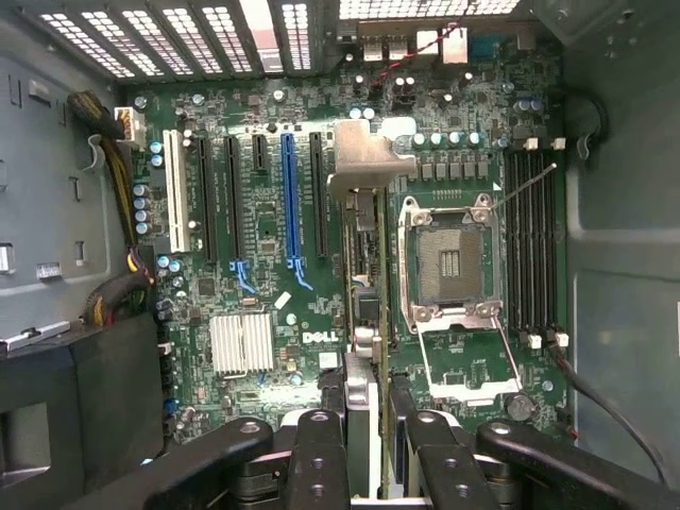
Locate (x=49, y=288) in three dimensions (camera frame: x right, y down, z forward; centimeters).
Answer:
(-15.3, 1.5, 21.9)

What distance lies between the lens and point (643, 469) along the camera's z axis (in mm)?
248

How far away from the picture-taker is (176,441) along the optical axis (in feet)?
1.024

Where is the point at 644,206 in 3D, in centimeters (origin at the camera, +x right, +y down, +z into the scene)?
(18.0, -3.2, 24.4)

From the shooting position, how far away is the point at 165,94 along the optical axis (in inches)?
11.88

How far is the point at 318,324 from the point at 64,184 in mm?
185

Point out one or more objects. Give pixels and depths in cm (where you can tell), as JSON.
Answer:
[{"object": "gpu", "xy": [363, 318]}, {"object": "motherboard", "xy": [267, 309], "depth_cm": 31.2}]

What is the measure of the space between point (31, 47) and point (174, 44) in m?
0.071

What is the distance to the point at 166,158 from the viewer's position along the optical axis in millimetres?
291

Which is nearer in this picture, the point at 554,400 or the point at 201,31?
the point at 201,31

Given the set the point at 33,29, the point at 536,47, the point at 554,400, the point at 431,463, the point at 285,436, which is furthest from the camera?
the point at 554,400

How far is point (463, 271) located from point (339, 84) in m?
0.166

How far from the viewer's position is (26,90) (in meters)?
0.209

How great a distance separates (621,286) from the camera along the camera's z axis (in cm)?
26.4

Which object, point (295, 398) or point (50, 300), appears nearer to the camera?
point (50, 300)

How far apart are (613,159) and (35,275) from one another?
345 millimetres

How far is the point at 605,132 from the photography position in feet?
0.900

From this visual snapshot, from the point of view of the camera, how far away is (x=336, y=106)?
306 millimetres
